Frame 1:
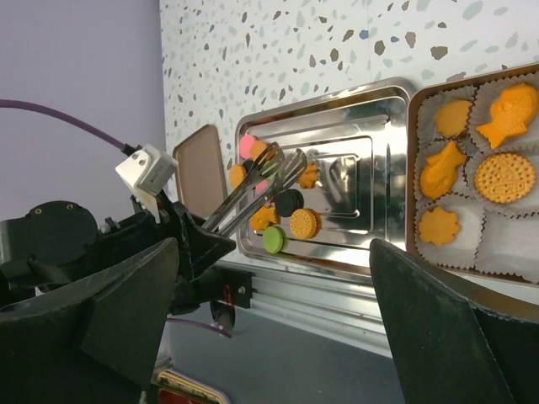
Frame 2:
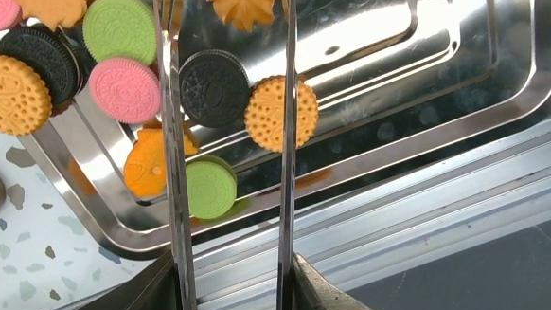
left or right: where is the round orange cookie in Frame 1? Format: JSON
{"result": "right"}
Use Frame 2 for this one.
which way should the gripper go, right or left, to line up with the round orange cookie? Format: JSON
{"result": "left"}
